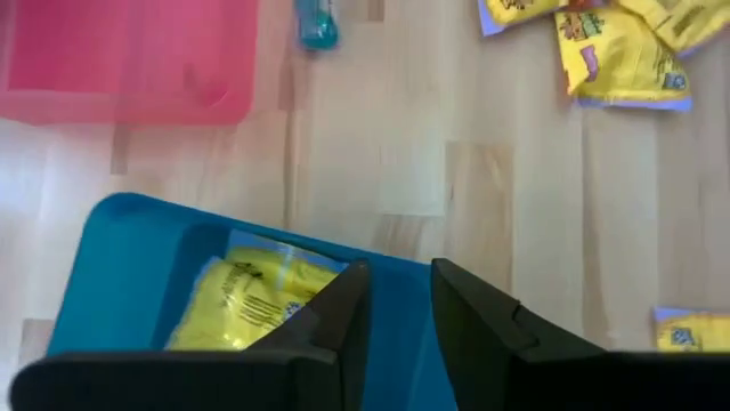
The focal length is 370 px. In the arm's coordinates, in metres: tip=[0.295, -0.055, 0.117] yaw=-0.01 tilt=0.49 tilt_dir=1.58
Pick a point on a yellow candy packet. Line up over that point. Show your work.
Yellow candy packet: pixel (690, 330)
Where the gripper would land: (388, 268)
Error right in the picture ≈ 0.180 m
Error up in the picture ≈ -0.038 m
Picture right, in the arm's axes = (cos(yaw), sin(yaw)) = (cos(-0.01), sin(-0.01)) = (1.000, -0.010)
Picture up, in the arm's axes = (-sin(yaw), cos(yaw)) = (0.010, 1.000)
Move = error right × picture right + error up × picture up = 0.180 × (1.000, -0.010) + (-0.038) × (0.010, 1.000) = (0.180, -0.040) m
New position = tip + move = (0.295, -0.055) + (0.180, -0.040) = (0.475, -0.095) m
Length of the move = √(0.180² + (-0.040)²) = 0.184 m
Lined up already (within 0.02 m)? 0.184 ≥ 0.02, so no
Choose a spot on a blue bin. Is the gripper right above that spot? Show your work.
Blue bin: pixel (151, 240)
Where the gripper would land: (388, 268)
Error right in the picture ≈ -0.135 m
Error up in the picture ≈ 0.017 m
Picture right, in the arm's axes = (cos(yaw), sin(yaw)) = (cos(-0.01), sin(-0.01)) = (1.000, -0.010)
Picture up, in the arm's axes = (-sin(yaw), cos(yaw)) = (0.010, 1.000)
Move = error right × picture right + error up × picture up = -0.135 × (1.000, -0.010) + 0.017 × (0.010, 1.000) = (-0.135, 0.018) m
New position = tip + move = (0.295, -0.055) + (-0.135, 0.018) = (0.160, -0.037) m
Length of the move = √((-0.135)² + 0.018²) = 0.136 m
Lined up (within 0.02 m)? 0.136 ≥ 0.02, so no
